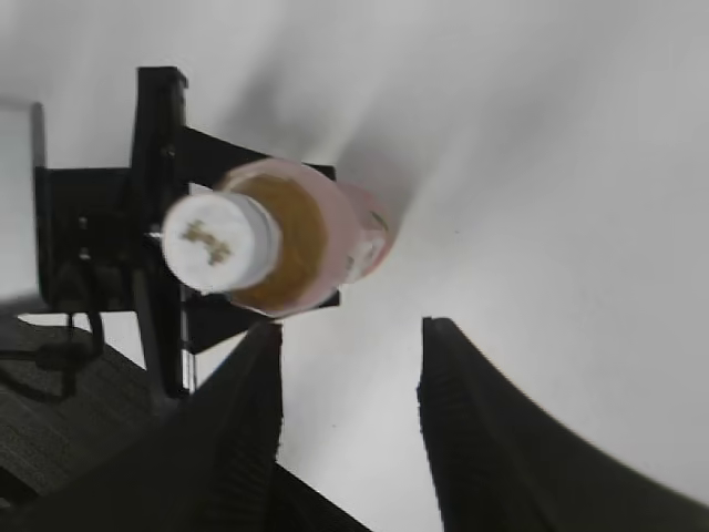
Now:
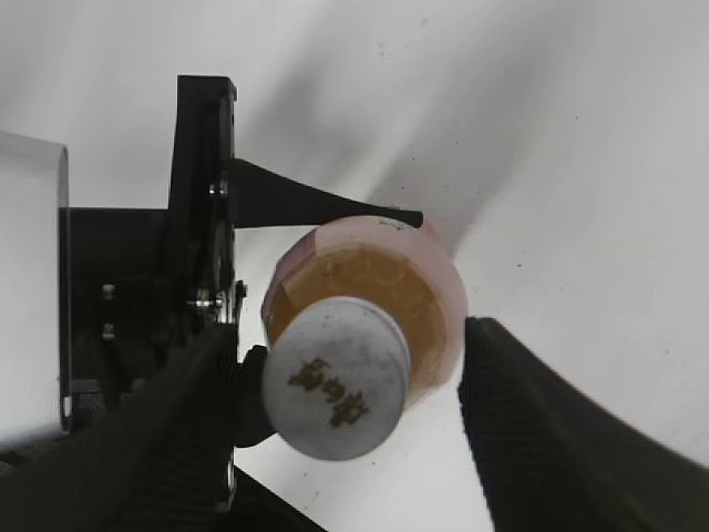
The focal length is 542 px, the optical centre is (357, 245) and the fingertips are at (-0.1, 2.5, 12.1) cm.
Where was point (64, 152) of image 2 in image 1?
[38, 106]
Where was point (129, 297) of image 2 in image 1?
[97, 225]
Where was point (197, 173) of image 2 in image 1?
[153, 140]
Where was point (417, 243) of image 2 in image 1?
[304, 172]
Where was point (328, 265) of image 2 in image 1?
[236, 183]
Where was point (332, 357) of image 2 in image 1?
[206, 218]
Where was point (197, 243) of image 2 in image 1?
[152, 193]
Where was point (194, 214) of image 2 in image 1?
[149, 170]
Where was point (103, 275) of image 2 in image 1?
[79, 211]
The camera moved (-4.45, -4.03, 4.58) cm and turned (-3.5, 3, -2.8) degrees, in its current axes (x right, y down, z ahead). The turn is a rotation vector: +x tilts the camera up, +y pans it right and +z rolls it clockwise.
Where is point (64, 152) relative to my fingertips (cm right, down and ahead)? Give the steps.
Match in image 1: (38, 106)
Lens distortion: small
Without the rotation = (38, 106) rotated by (3.5, -3, 2.8) degrees = (0, 48)
Parallax in y = 48 - 152 = -104 px
Pixels from centre = 48 - 245 = -197 px
Depth = (focal length × move down - pixels from centre × move ahead) / parallax = (542 × (-4.03) - (-197) × 4.58) / (-104) = (-2184.26 - (-902.26)) / (-104) = -1282 / (-104) = 12.3 cm
Right of the camera = (x - centre x) × depth / focal length = (64 - 357) × 12.3 / 542 = -6.6 cm
Down from the camera = (y - centre y) × depth / focal length = (152 - 245) × 12.3 / 542 = -2.1 cm
Offset = (right, down, depth) - fingertips = (-6.6, -2.1, 12.3) - (-0.1, 2.5, 12.1) = (-6.5, -4.6, 0.2) cm
Between the fingers? no
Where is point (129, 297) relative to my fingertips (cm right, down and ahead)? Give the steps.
Match in image 1: (97, 225)
Lens distortion: small
Without the rotation = (97, 225) rotated by (3.5, -3, 2.8) degrees = (62, 177)
Parallax in y = 177 - 297 = -120 px
Pixels from centre = 177 - 245 = -68 px
Depth = (focal length × move down - pixels from centre × move ahead) / parallax = (542 × (-4.03) - (-68) × 4.58) / (-120) = (-2184.26 - (-311.44)) / (-120) = -1872.82 / (-120) = 15.6 cm
Right of the camera = (x - centre x) × depth / focal length = (129 - 357) × 15.6 / 542 = -6.6 cm
Down from the camera = (y - centre y) × depth / focal length = (297 - 245) × 15.6 / 542 = 1.5 cm
Offset = (right, down, depth) - fingertips = (-6.6, 1.5, 15.6) - (-0.1, 2.5, 12.1) = (-6.5, -1.0, 3.5) cm
Between the fingers? no
